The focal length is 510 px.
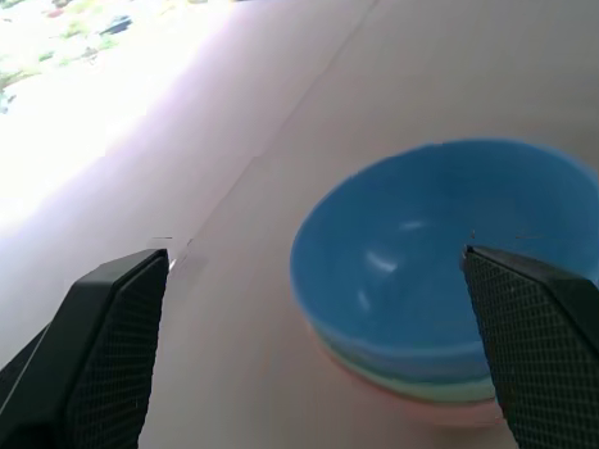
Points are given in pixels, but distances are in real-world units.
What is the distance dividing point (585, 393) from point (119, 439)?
6.4cm

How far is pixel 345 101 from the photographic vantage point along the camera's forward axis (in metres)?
0.479

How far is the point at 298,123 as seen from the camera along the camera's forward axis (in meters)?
0.470

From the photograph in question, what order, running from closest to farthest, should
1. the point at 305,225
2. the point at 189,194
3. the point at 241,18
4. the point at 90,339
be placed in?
the point at 90,339 < the point at 305,225 < the point at 189,194 < the point at 241,18

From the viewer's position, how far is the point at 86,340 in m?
0.065

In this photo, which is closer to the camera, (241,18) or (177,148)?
(177,148)

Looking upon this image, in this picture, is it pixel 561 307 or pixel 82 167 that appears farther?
pixel 82 167

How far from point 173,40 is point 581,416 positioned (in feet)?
2.574

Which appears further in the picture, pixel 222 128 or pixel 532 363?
pixel 222 128

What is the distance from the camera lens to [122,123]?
57.4 cm

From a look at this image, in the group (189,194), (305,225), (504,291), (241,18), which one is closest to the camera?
(504,291)

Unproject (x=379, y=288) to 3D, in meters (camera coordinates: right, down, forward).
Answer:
(0.041, 0.033, 0.269)

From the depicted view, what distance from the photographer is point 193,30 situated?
2.514ft

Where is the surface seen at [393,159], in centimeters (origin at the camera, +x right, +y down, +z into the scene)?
(4.8, -3.4, 26.6)

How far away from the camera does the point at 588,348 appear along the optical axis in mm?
68

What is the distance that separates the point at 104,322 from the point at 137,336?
0.011m

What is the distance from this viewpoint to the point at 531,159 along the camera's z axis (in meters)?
0.233

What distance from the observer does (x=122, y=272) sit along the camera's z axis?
0.267 ft

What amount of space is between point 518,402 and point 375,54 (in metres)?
0.500

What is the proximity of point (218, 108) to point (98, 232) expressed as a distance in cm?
19.4

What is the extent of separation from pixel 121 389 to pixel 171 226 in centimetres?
33.6

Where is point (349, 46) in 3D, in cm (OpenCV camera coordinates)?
(5.5, -19.9, 56.6)

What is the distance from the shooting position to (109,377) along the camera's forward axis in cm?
6.9
